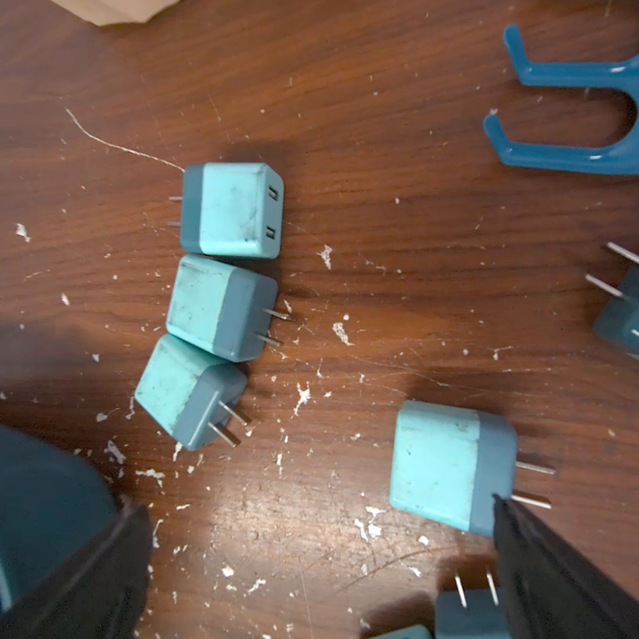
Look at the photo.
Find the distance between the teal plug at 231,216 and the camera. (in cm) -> 17.3 cm
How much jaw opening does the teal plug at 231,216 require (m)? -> 0.050 m
